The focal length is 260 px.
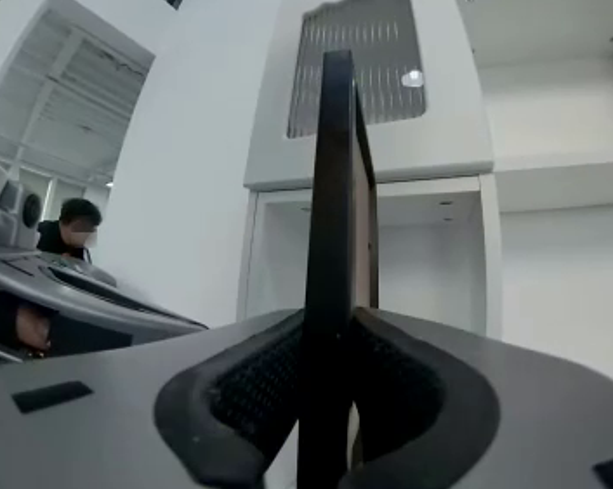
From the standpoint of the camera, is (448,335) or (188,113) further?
(188,113)

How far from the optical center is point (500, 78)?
0.383 metres

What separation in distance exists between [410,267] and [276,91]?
37.9 cm

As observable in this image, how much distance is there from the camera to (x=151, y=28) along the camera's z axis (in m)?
1.272

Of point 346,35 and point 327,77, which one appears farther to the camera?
point 346,35

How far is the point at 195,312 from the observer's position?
789 mm

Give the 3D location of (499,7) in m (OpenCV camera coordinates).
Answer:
(0.316, -0.375, 0.246)

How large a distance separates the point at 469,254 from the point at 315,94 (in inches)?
14.53

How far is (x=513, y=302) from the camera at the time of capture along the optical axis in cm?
38.3

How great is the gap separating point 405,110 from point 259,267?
0.851ft

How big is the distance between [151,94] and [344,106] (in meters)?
1.663

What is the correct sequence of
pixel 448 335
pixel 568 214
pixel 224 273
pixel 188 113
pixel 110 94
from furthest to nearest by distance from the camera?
pixel 110 94, pixel 188 113, pixel 224 273, pixel 568 214, pixel 448 335

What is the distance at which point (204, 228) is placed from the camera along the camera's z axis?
0.811m

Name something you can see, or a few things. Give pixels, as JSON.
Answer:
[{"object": "white shelf cubbies", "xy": [599, 96]}]

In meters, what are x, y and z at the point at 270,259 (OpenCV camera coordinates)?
(-0.049, 0.020, 0.358)

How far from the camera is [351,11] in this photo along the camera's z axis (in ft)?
0.950

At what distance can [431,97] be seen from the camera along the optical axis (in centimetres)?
22.2

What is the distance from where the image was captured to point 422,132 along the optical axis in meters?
0.226
